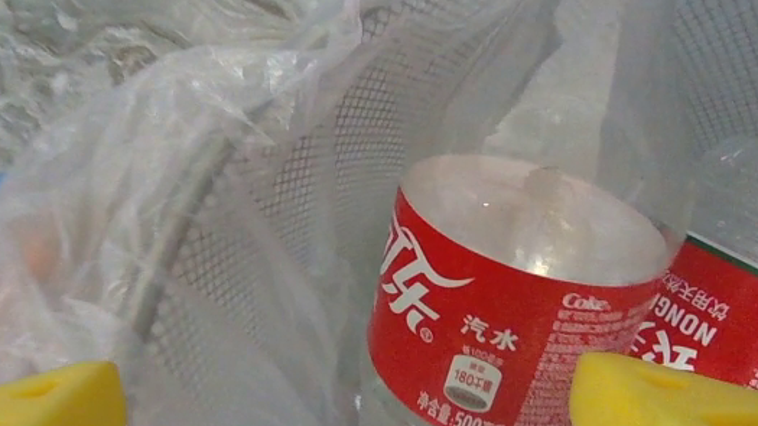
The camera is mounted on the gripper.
Question: If this photo were rotated a quarter turn clockwise, which part would the red-capped bottle near (513,315) end up in, top or bottom?
Answer: bottom

Question: Would turning the camera right swing it toward or away from the red-capped bottle near (513,315)?
Answer: toward

